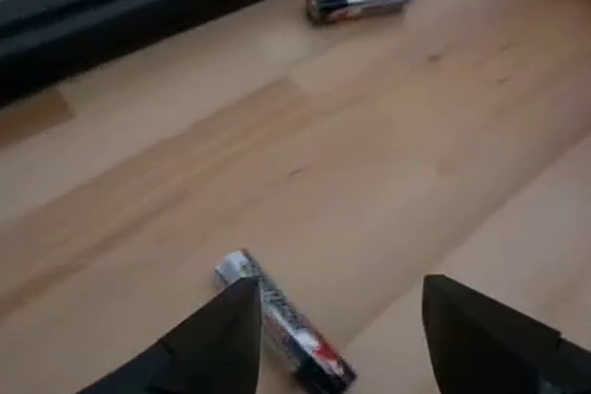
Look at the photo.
Input: Is the silvery battery seen at [320, 368] at a distance of less than 0.74 in from the tips of the gripper fingers?
Output: Nope
